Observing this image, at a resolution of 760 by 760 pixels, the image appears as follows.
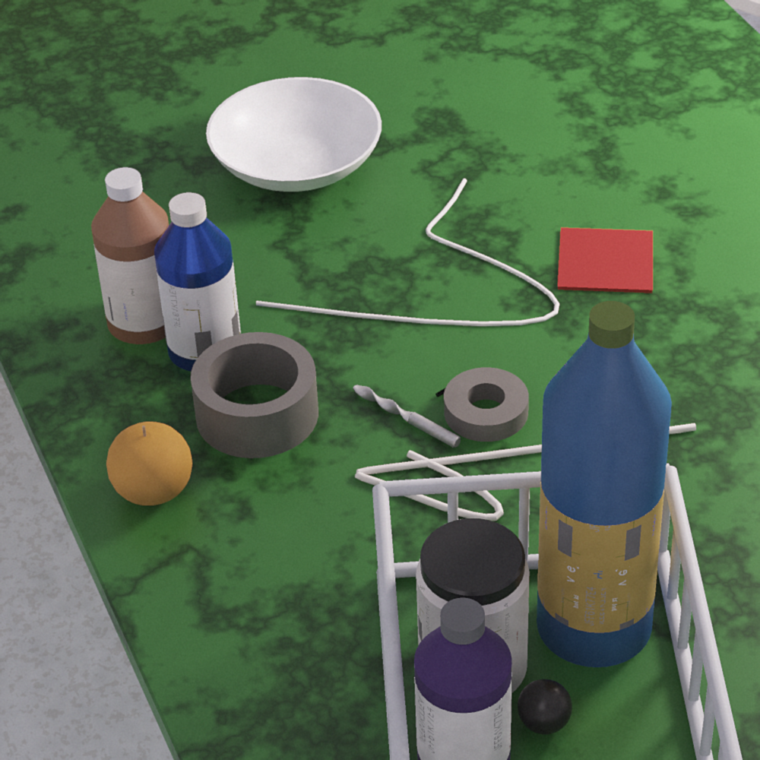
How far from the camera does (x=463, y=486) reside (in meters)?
1.531

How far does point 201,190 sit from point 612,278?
41.4 centimetres

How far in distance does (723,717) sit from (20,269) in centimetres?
84.4

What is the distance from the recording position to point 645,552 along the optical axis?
4.794ft

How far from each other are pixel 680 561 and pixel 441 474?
239mm

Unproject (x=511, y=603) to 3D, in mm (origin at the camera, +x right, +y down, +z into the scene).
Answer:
(93, 157, 1439)

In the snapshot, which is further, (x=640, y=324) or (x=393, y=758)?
(x=640, y=324)

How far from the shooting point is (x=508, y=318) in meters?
1.824

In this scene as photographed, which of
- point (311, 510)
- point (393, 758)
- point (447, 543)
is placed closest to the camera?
point (393, 758)

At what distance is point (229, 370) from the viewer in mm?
1750

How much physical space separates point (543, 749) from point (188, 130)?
2.735 ft

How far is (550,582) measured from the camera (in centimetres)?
149.5

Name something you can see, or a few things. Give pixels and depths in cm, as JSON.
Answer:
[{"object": "tile", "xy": [606, 260], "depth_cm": 187.4}]

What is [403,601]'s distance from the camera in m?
1.585

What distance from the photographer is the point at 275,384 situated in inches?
69.59

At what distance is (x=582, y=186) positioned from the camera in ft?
6.437

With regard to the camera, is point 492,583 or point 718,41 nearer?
point 492,583

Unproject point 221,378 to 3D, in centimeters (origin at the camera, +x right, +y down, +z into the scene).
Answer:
(-13.6, -0.2, 174.6)
